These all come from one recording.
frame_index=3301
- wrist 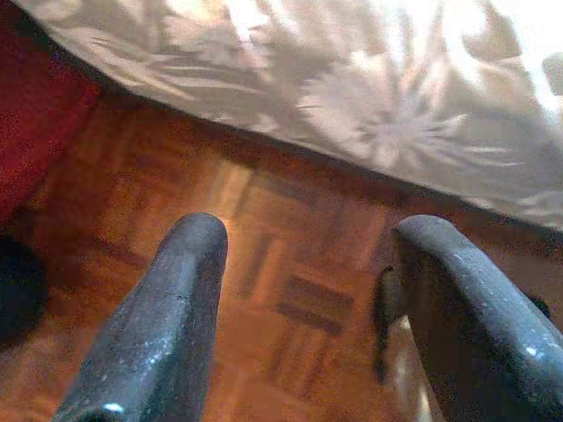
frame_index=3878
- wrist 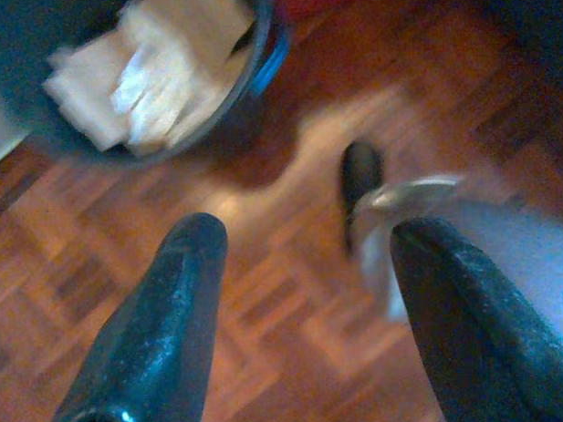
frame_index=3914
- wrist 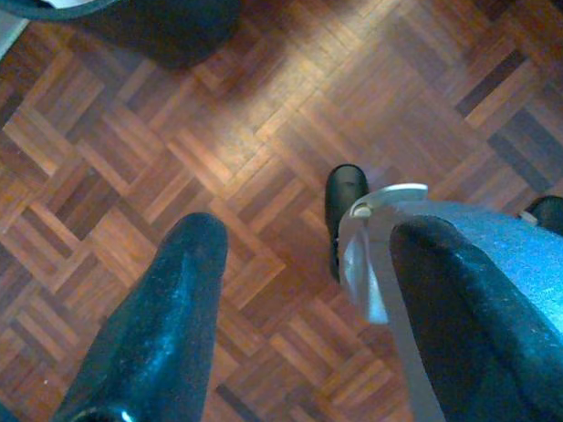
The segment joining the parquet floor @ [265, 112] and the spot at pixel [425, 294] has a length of 56.4 cm.
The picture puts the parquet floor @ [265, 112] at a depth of 61.2 cm.
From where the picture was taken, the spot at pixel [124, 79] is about 62.8 cm away.
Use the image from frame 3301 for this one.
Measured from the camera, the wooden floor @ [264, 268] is 67.4 cm away.
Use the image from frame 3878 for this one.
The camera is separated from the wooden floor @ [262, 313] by 62.9 cm.
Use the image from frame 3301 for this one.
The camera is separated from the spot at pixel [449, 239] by 8.2 cm.
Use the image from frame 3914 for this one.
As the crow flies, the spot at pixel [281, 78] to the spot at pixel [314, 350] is 47.8 cm.
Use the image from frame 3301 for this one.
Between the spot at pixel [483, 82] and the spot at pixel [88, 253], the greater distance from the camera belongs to the spot at pixel [88, 253].
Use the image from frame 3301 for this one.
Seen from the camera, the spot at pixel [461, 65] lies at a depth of 25.6 cm.
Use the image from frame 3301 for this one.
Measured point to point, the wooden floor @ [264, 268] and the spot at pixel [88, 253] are 39.7 cm apart.
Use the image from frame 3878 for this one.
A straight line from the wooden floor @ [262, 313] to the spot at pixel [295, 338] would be 7.0 cm long.
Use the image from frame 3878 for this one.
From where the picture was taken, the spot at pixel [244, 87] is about 33.3 cm away.
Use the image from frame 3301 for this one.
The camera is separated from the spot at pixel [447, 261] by 7.4 cm.
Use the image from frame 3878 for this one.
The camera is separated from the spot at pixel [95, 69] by 44.4 cm.
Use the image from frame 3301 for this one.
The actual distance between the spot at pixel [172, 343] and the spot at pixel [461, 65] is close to 27.5 cm.
